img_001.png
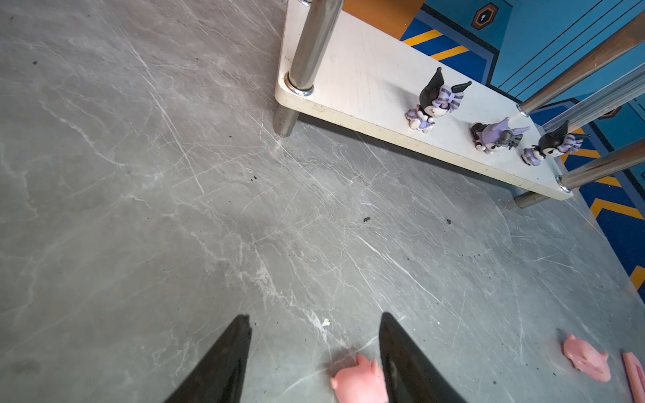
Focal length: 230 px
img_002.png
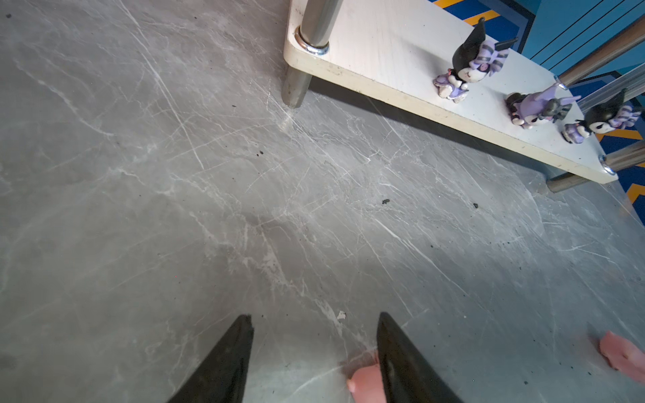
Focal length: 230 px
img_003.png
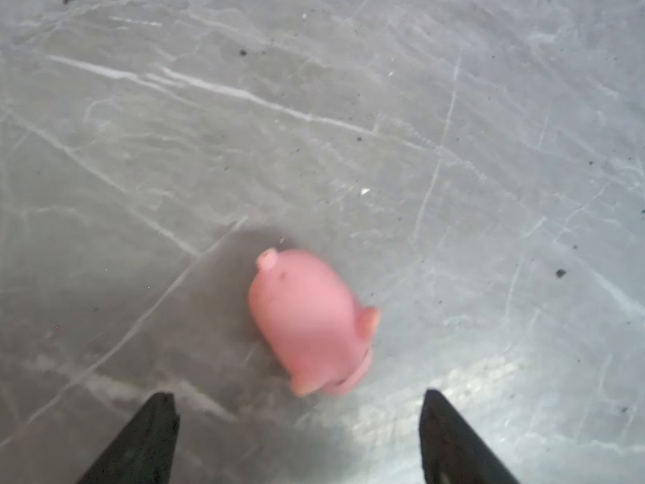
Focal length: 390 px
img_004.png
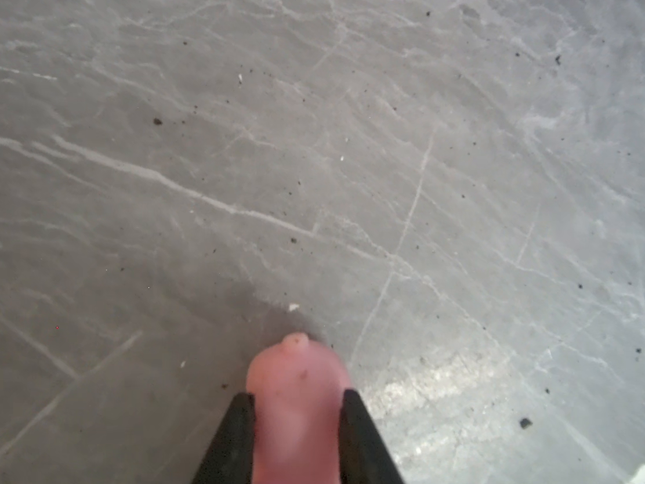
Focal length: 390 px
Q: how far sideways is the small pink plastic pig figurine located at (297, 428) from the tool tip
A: right 0.001 m
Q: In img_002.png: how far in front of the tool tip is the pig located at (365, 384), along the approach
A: 0.020 m
